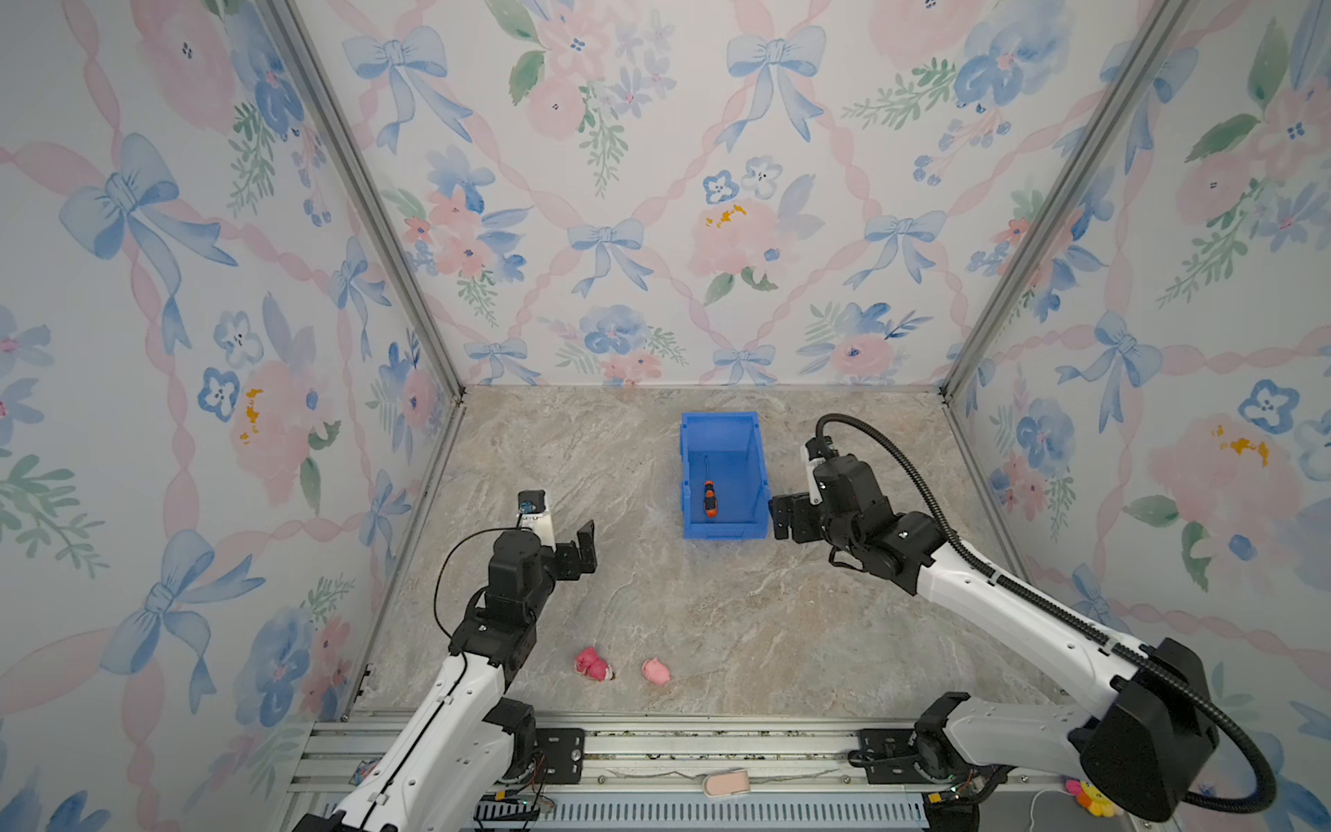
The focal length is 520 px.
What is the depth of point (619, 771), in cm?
74.7
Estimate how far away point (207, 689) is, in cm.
59.9
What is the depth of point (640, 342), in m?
1.167
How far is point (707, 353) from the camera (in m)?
1.187
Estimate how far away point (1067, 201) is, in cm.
87.2
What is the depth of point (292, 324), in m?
0.722
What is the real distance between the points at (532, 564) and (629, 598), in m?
0.321
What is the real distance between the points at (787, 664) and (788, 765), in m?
0.142
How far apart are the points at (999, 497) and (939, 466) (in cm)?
14.3
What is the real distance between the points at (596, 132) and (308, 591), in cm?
83.6
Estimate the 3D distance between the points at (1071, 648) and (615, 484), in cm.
77.3
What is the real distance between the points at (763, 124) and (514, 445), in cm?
77.1
